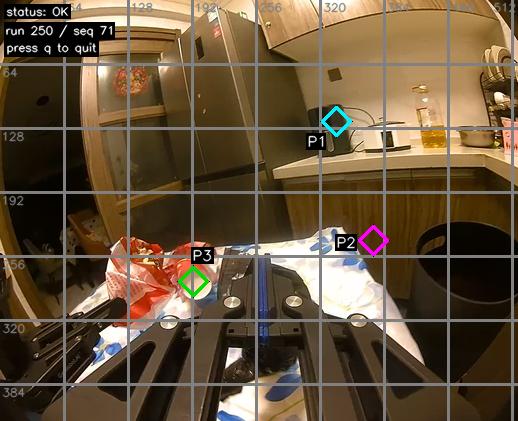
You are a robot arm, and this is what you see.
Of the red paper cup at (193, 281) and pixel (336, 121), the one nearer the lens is the red paper cup at (193, 281).
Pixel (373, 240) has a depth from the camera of thirty-two inches.
